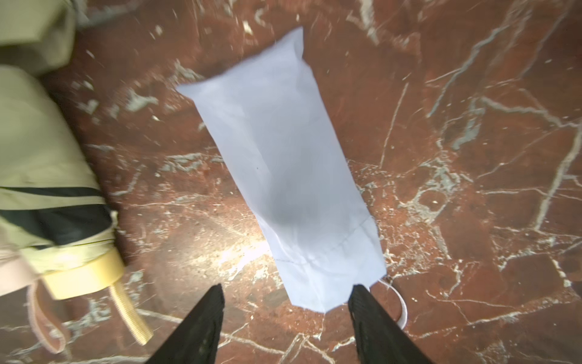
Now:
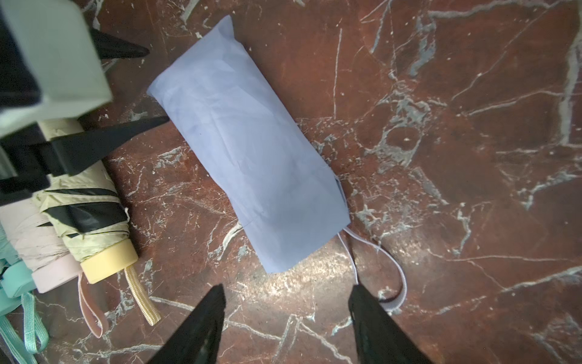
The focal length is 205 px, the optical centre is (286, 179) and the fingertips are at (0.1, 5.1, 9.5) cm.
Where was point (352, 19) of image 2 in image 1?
[419, 78]
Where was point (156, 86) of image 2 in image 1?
[204, 92]
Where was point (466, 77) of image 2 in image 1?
[492, 163]
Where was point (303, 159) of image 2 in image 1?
[354, 211]
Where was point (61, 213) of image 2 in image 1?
[26, 219]
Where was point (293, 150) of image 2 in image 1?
[348, 202]
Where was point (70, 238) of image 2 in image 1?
[36, 249]
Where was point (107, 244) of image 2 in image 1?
[89, 257]
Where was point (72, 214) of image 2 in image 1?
[44, 221]
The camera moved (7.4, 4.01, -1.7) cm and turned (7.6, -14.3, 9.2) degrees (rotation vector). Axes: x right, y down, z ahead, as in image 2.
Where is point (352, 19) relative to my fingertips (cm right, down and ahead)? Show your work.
In image 1: (419, 78)
Lens distortion: small
With the camera's turn undone = (419, 78) rotated by (-7.6, 14.3, -9.2) degrees = (473, 66)
Disparity in x = 473 - 352 = 121 px
Pixels from centre = 473 - 286 = 187 px
Depth = (focal length * move right - pixels from centre * move ahead) / disparity = (205 * 7.4 - 187 * (-1.7)) / 121 = (1517 - (-317.9)) / 121 = 1834.9 / 121 = 15.2 cm
Right of the camera ≈ 5.0 cm
Down from the camera ≈ -11.1 cm
From the fingertips = (right, down, depth) - fingertips = (5.0, -11.1, 15.2) - (0.1, 5.1, 9.5) = (4.9, -16.2, 5.7) cm
Between the fingers? no
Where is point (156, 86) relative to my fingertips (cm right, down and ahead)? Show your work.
In image 1: (204, 92)
Lens distortion: small
With the camera's turn undone = (204, 92) rotated by (-7.6, 14.3, -9.2) degrees = (252, 136)
Disparity in x = 252 - 156 = 96 px
Pixels from centre = 252 - 286 = -34 px
Depth = (focal length * move right - pixels from centre * move ahead) / disparity = (205 * 7.4 - (-34) * (-1.7)) / 96 = (1517 - 57.8) / 96 = 1459.2 / 96 = 15.2 cm
Right of the camera ≈ -9.7 cm
Down from the camera ≈ -6.4 cm
From the fingertips = (right, down, depth) - fingertips = (-9.7, -6.4, 15.2) - (0.1, 5.1, 9.5) = (-9.8, -11.5, 5.7) cm
Between the fingers? no
